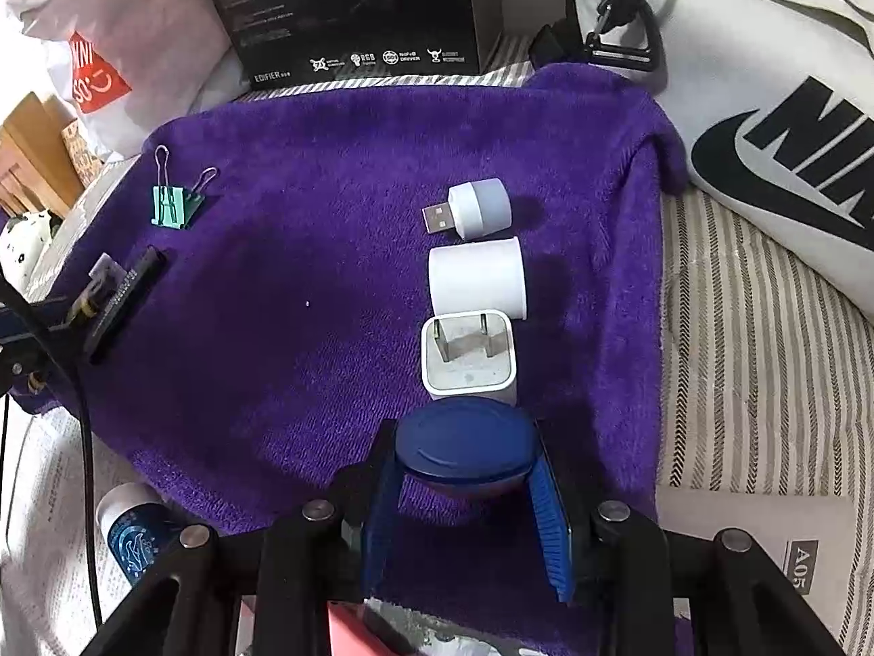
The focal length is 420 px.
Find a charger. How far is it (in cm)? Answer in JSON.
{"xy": [466, 349], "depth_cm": 12.1}
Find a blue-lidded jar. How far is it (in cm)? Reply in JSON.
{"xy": [136, 523], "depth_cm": 10.4}
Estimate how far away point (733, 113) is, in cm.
12.4
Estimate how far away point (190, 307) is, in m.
0.180
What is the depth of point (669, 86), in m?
0.140
